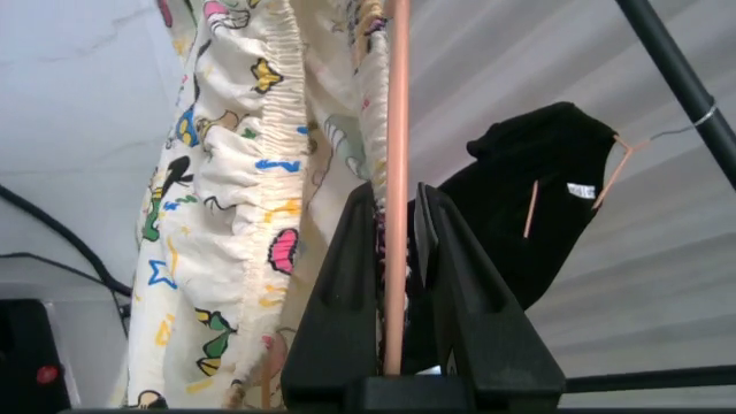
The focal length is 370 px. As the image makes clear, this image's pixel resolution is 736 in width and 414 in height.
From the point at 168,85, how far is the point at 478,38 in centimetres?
106.3

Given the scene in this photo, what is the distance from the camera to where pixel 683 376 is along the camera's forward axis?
3.039 feet

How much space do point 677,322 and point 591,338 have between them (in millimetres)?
222

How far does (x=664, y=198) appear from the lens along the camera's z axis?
2.981ft

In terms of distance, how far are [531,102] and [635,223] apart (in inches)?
17.40

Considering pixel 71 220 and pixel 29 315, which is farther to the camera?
pixel 71 220

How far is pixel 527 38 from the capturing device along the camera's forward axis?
1096 millimetres

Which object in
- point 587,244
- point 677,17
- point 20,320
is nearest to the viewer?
point 20,320

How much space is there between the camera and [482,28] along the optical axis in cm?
118.3

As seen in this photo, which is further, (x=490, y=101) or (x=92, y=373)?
(x=490, y=101)

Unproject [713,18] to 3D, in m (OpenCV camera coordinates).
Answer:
(0.774, -0.423, 0.810)

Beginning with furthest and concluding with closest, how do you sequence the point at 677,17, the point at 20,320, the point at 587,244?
1. the point at 587,244
2. the point at 677,17
3. the point at 20,320

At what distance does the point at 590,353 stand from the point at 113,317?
4.069 ft

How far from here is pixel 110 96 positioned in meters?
1.13

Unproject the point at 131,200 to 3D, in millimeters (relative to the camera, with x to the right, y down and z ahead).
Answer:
(-678, -23, 1060)

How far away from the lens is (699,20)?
2.708ft

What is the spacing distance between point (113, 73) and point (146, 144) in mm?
262

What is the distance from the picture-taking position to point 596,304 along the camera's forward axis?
106.5cm

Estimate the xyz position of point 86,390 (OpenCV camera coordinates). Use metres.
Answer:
(-0.489, 0.319, 0.638)

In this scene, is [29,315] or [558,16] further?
[558,16]

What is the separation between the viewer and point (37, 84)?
39.97 inches

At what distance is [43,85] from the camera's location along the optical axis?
3.363ft

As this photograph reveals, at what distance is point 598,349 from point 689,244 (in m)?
0.39
